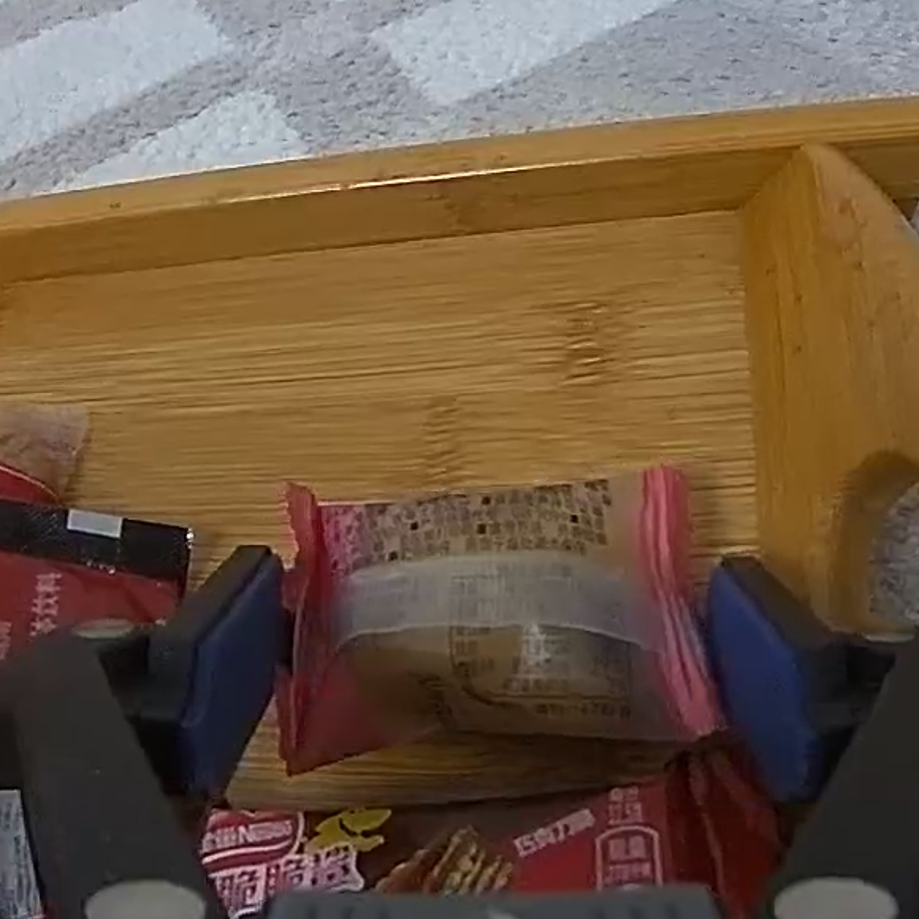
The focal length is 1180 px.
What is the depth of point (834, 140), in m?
0.214
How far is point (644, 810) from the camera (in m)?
0.136
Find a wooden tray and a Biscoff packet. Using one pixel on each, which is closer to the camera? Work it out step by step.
Wooden tray: at (715, 297), depth: about 21.6 cm
Biscoff packet: at (504, 610), depth: about 13.3 cm
Depths: 13.3 < 21.6
Closer to the camera: Biscoff packet
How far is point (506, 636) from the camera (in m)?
0.132
